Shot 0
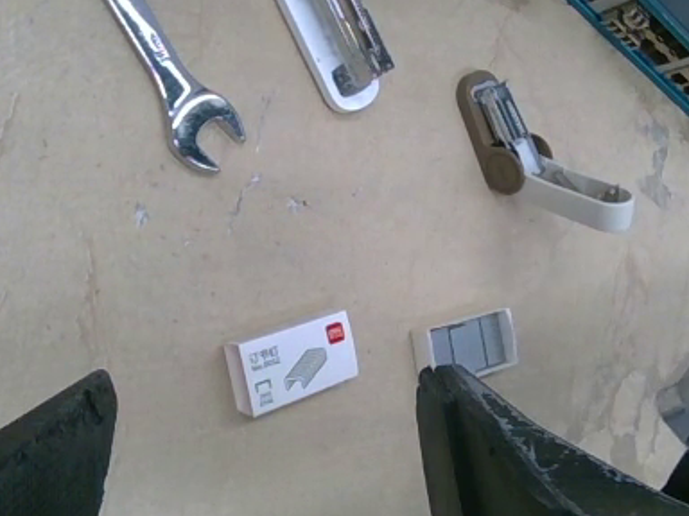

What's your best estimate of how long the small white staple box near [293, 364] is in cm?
5.6cm
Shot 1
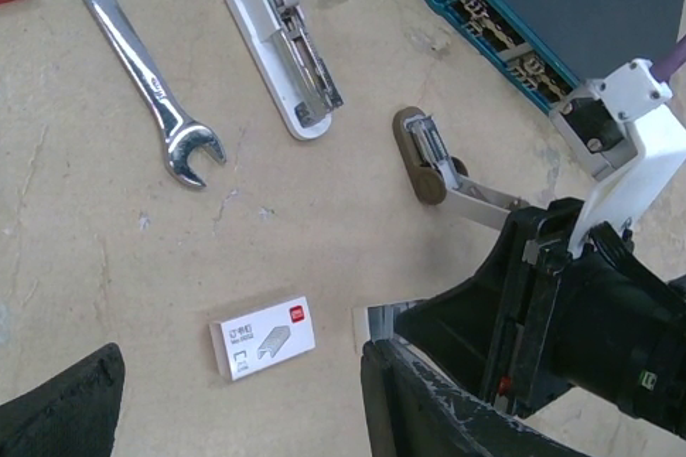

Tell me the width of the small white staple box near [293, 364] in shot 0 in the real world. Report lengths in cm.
3.0cm
